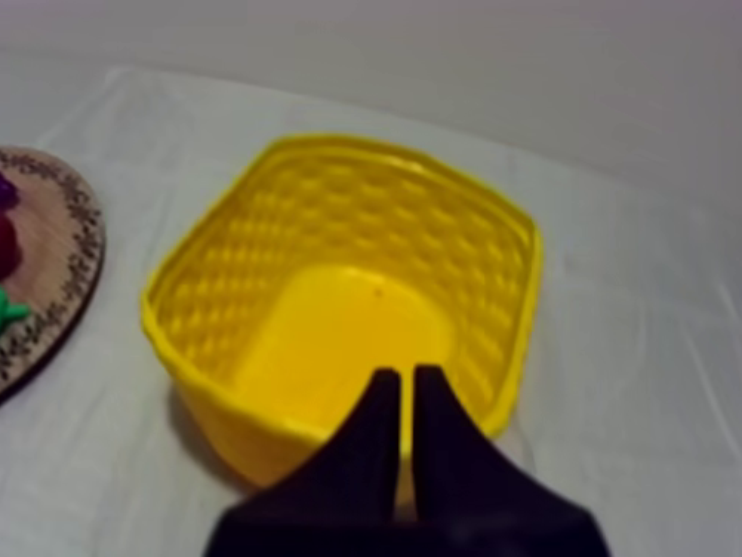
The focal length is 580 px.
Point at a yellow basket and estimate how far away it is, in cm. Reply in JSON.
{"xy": [356, 265], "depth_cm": 42.6}
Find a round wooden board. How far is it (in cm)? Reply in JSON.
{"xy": [55, 215], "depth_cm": 38.2}
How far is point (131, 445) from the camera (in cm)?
29.0
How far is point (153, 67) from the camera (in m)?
0.59
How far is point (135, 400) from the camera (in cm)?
31.0
